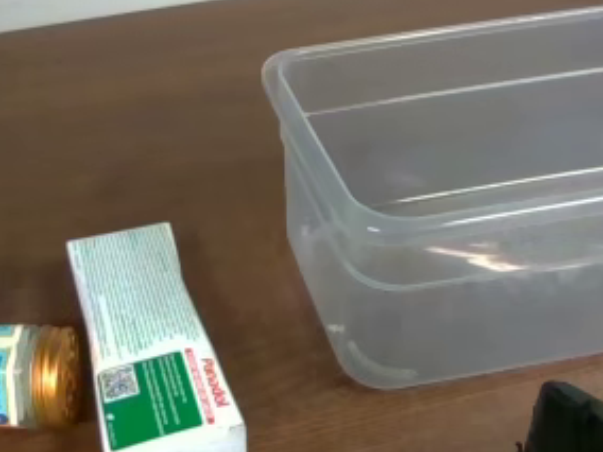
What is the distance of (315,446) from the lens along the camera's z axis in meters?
0.276

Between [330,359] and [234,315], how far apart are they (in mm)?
49

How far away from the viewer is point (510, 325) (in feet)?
0.926

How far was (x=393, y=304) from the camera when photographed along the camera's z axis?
0.256 m

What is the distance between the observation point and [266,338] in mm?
315

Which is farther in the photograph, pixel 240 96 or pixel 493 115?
pixel 240 96

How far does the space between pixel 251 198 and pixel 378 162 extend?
7.8cm

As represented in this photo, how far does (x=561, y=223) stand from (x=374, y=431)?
0.106 m

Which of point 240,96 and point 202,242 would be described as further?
point 240,96

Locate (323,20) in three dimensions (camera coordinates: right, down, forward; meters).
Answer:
(0.017, -0.171, 0.571)

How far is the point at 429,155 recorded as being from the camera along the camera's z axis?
36.4cm

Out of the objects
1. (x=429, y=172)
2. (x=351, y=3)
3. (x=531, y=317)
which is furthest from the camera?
(x=351, y=3)

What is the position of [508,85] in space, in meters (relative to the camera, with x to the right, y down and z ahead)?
(0.101, -0.070, 0.357)

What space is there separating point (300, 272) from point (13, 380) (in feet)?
0.479

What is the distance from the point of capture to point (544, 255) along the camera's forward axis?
0.257 meters

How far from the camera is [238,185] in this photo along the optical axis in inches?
15.70

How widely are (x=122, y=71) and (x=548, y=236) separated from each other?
1.166 feet

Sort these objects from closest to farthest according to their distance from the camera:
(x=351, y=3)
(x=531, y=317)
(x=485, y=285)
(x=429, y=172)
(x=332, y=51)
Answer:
(x=485, y=285)
(x=531, y=317)
(x=332, y=51)
(x=429, y=172)
(x=351, y=3)

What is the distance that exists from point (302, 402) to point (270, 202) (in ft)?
0.426

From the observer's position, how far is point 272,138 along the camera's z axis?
43.5cm

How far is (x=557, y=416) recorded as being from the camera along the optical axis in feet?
0.313

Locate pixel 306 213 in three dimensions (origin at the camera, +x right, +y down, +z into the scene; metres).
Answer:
(0.001, -0.006, 0.302)

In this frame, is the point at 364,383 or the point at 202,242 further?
the point at 202,242
